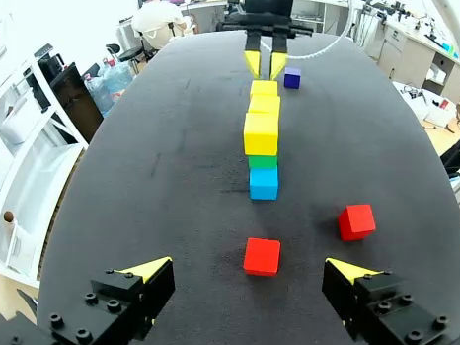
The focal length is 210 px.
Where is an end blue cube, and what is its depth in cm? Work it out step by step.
Location: (263, 178)
Endpoints: (264, 168), (264, 199)
Size in pixels = 199 - 168 = 31 px
Physical size ≈ 3.5 cm
Depth = focal length * physical size / size in pixels = 210 * 3.5 / 31 = 23.7 cm
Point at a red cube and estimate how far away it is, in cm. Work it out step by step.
Location: (263, 252)
Endpoints: (245, 255), (279, 259)
Size in pixels = sqrt((279 - 245)^2 + (259 - 255)^2) = 34 px
Physical size ≈ 3.1 cm
Depth = focal length * physical size / size in pixels = 210 * 3.1 / 34 = 19.1 cm
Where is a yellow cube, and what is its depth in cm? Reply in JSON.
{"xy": [261, 131], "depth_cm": 17.8}
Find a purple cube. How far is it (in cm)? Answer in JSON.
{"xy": [291, 74], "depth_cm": 34.3}
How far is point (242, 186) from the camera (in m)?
0.25
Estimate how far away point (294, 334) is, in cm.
16.1
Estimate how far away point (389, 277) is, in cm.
6.6
